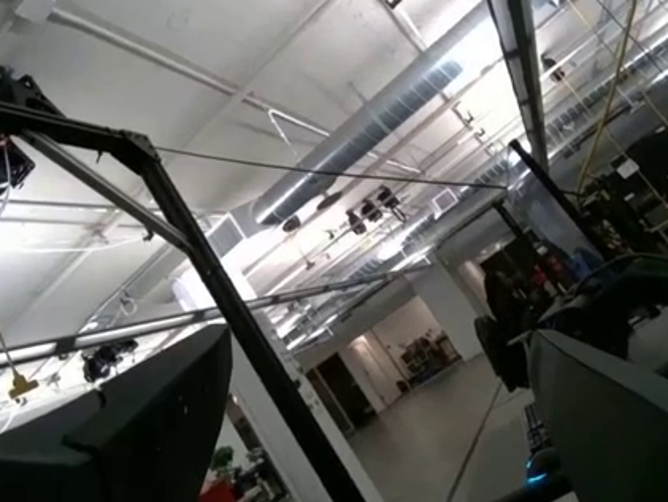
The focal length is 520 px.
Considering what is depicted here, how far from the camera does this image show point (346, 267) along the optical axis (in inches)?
213.77

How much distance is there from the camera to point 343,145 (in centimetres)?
353.1

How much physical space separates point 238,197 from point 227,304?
3126mm

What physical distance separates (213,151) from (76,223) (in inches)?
37.43

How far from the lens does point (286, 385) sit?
82.5 centimetres

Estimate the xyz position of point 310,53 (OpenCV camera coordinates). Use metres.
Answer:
(-0.147, -1.217, 3.198)

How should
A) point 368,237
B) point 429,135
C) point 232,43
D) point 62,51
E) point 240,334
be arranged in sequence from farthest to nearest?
1. point 368,237
2. point 429,135
3. point 232,43
4. point 62,51
5. point 240,334

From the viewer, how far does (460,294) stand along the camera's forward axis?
532.6 centimetres

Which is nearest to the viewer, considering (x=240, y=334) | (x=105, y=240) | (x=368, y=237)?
(x=240, y=334)

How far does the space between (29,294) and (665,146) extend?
5.853 m

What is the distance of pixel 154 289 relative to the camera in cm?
382.7

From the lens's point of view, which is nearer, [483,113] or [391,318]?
[483,113]

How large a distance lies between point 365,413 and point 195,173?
3101 millimetres

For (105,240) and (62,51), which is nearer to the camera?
(62,51)

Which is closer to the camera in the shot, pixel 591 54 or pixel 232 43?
pixel 232 43

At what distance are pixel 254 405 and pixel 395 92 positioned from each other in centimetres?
255.3

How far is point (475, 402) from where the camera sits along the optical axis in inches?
195.73

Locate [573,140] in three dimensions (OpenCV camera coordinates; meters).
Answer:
(2.487, -1.144, 5.345)

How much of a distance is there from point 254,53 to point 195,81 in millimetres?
374

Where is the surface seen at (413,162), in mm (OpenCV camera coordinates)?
(787, -873, 5140)

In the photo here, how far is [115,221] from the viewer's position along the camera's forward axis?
3347 mm

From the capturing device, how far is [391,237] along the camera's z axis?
5374mm

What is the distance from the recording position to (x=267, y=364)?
2.727 feet
